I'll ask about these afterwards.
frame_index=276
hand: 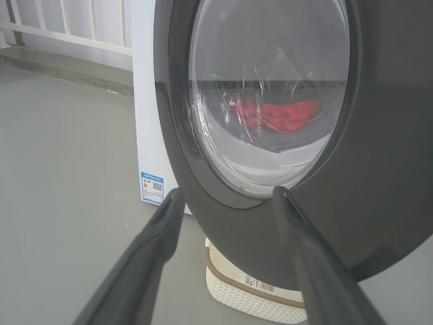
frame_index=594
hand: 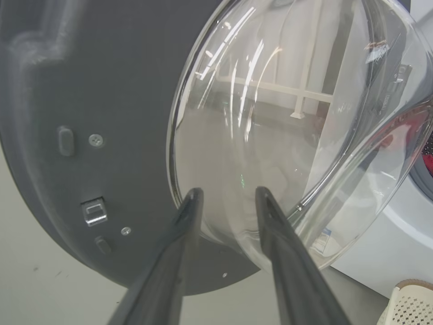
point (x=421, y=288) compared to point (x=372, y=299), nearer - Point (x=421, y=288)
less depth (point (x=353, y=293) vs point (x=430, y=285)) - Point (x=430, y=285)
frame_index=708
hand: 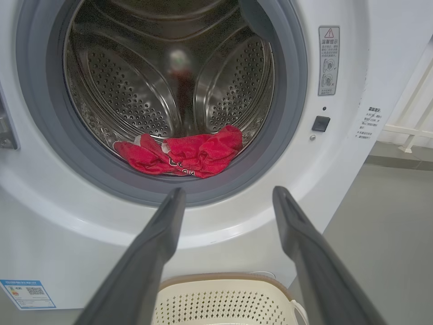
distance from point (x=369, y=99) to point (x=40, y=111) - 0.418 m
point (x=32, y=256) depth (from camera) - 0.360 m
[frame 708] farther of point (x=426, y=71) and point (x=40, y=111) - Point (x=426, y=71)
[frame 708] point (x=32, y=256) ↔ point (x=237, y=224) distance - 0.350 m
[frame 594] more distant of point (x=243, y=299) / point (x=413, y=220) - Point (x=243, y=299)
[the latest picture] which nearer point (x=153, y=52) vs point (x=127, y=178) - Point (x=127, y=178)
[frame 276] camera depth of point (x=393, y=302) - 0.566 m
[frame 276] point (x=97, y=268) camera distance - 0.538 m
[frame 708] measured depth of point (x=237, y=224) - 0.402 m
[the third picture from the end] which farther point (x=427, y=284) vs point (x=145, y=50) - Point (x=427, y=284)
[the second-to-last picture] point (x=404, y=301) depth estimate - 0.452 m
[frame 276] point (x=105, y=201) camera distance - 0.720 m
